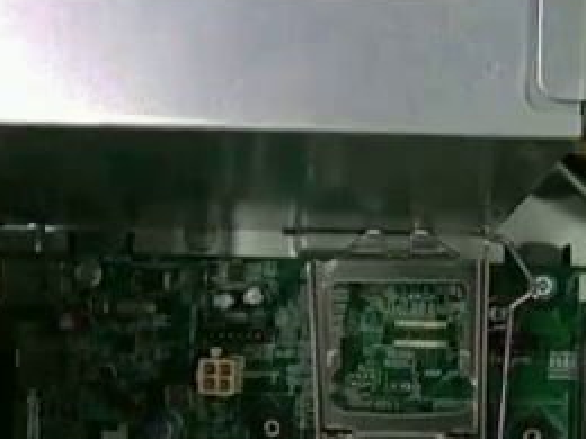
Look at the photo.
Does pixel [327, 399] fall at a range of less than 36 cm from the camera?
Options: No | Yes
Yes

